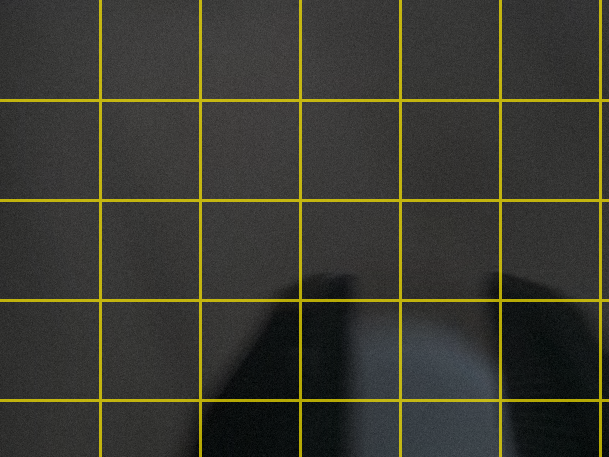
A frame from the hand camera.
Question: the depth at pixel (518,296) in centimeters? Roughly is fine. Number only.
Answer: 8

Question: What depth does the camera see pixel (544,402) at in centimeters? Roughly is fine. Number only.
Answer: 7

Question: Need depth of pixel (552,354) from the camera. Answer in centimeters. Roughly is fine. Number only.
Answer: 7

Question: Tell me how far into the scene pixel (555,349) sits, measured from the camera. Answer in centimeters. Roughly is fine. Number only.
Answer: 7

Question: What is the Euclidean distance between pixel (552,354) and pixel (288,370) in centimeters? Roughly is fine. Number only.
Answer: 3

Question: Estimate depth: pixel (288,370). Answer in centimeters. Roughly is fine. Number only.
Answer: 7

